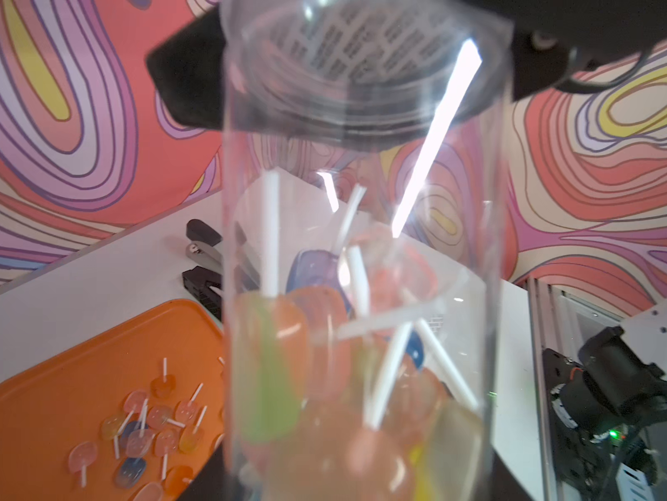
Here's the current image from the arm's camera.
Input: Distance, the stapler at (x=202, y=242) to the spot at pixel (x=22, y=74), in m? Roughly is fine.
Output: 0.28 m
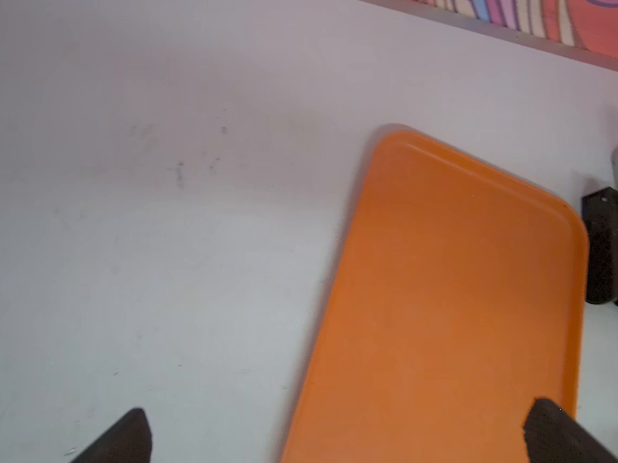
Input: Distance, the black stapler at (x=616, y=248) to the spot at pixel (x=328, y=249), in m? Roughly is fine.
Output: 0.27 m
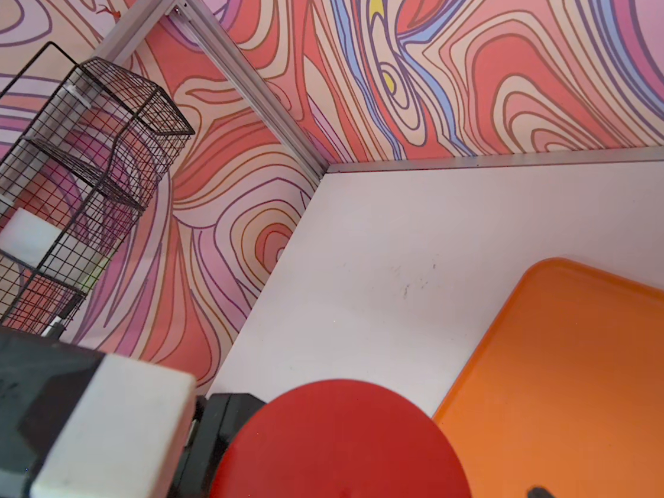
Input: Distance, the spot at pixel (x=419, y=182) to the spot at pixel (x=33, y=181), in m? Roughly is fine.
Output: 0.55 m
